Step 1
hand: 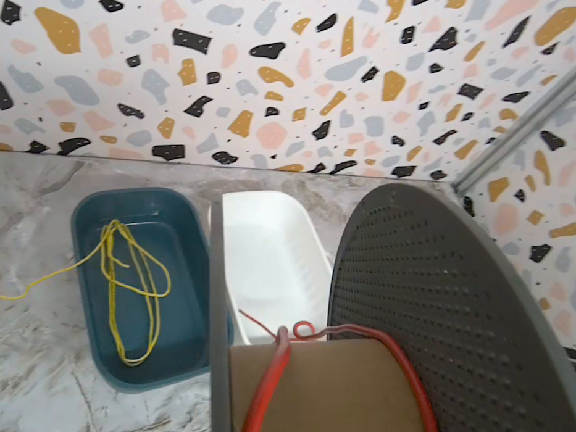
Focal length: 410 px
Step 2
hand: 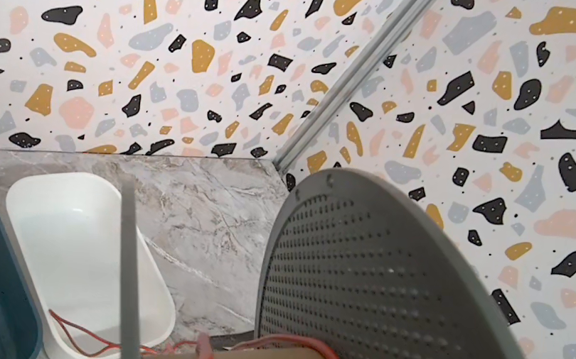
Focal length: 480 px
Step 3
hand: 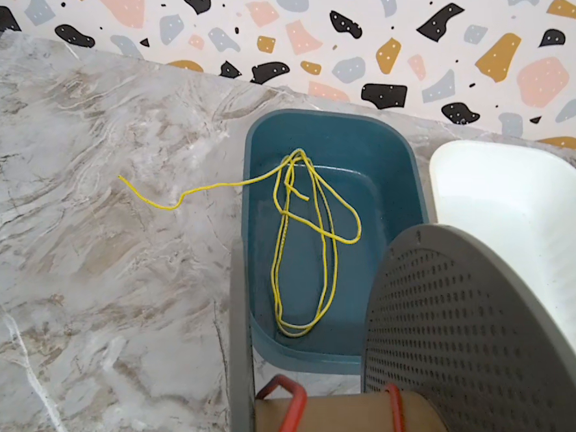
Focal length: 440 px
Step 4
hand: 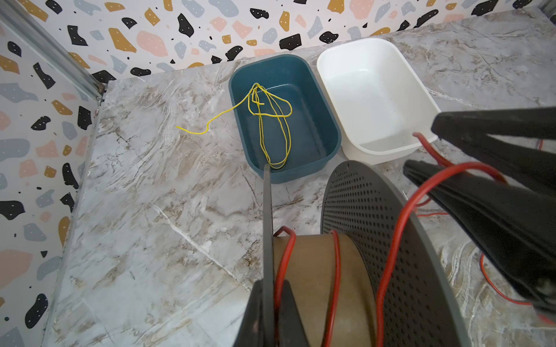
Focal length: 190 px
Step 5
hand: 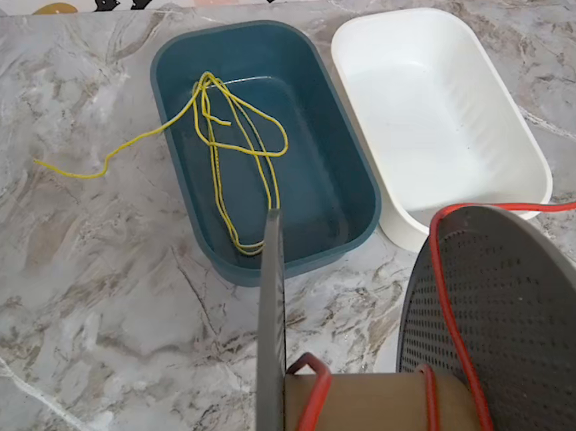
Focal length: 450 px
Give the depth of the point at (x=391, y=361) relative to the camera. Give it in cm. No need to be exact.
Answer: 40
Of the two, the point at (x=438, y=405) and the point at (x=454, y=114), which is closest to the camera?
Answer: point at (x=438, y=405)
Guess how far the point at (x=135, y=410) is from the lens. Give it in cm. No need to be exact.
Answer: 35
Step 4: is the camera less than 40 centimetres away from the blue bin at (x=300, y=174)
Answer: yes
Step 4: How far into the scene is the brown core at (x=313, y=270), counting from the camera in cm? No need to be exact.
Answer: 12
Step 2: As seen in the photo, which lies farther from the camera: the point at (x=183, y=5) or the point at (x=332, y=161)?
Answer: point at (x=332, y=161)
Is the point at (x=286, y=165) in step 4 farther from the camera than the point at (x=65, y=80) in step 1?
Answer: no
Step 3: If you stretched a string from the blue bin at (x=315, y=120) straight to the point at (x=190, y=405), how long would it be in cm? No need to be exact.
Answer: 28
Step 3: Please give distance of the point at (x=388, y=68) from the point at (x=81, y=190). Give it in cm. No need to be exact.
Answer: 38
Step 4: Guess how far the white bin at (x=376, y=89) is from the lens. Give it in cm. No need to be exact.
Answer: 43
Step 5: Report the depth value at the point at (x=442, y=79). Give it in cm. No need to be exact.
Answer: 54
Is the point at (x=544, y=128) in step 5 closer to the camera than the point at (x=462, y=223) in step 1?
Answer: no
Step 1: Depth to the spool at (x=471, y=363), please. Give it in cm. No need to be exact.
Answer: 11
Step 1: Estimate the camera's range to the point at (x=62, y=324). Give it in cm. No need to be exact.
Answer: 47
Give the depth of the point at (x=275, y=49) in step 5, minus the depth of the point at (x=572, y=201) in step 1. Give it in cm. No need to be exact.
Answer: -35
